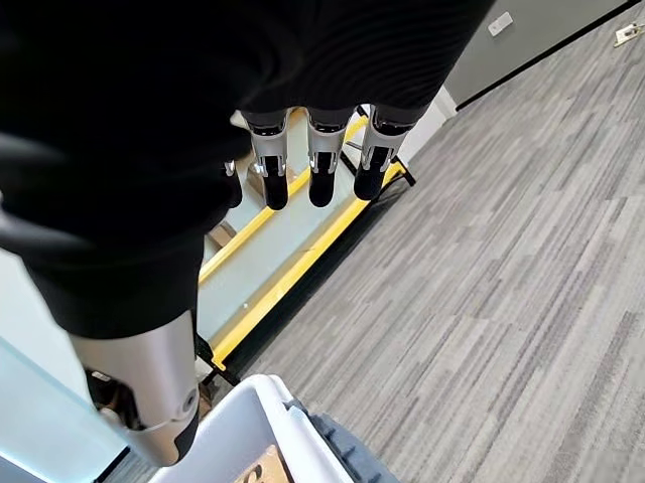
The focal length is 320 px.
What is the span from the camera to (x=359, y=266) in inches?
54.39

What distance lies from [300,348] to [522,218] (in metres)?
0.821

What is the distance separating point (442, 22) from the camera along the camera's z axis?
0.205 feet

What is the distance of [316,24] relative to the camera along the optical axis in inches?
2.28

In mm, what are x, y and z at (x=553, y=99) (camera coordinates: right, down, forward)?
(964, -624, 1241)

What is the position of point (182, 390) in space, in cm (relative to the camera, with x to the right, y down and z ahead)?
(-2.9, 3.1, 7.3)

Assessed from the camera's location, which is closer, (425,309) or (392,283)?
(425,309)

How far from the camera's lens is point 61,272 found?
0.049m

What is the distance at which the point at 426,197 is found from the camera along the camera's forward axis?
1403 mm

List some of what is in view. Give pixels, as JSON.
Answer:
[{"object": "yellow-framed rack", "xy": [291, 263]}]

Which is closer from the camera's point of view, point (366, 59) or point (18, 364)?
point (366, 59)

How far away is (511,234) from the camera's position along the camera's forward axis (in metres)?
0.831

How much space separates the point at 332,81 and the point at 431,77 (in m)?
0.027

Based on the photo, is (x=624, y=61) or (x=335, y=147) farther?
(x=624, y=61)

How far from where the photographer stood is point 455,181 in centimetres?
131.5

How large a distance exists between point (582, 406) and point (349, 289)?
0.861m

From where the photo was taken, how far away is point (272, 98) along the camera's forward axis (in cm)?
8.3

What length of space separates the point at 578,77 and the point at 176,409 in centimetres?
172.3
